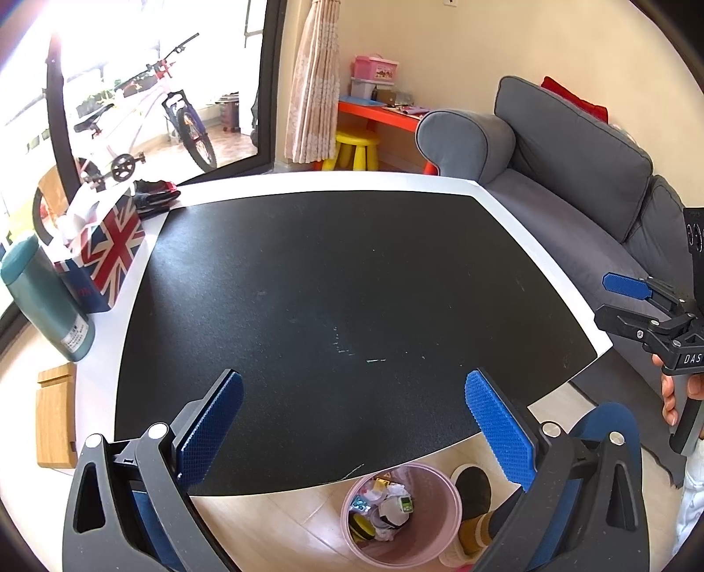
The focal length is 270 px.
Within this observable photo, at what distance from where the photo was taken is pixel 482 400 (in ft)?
0.306

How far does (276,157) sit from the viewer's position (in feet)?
4.580

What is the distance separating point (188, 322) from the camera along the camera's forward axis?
0.255 meters

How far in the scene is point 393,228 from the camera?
41.3 cm

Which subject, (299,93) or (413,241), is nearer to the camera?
(413,241)

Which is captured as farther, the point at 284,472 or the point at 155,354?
the point at 155,354

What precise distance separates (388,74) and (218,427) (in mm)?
1757

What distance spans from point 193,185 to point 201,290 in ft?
1.035

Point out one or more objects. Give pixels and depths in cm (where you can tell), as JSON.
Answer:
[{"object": "flag-printed tissue box", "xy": [110, 251]}, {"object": "black mat", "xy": [343, 286], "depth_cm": 31.8}, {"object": "translucent pink round waste bin", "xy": [434, 548]}, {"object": "white worktop", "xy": [519, 229], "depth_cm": 49.8}, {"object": "teal cylindrical bottle", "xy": [44, 299]}]

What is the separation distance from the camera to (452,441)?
21.1 cm

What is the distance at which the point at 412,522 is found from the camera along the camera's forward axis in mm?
447

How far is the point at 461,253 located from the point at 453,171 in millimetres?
419

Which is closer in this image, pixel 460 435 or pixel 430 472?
pixel 460 435

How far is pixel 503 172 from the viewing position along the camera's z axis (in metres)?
0.830

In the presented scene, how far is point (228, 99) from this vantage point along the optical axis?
164.7 centimetres

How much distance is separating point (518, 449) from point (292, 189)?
1.628 ft

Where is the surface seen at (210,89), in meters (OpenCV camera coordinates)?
(-0.860, -1.248, 1.067)

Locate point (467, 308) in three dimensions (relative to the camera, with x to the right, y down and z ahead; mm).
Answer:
(143, 12, 322)
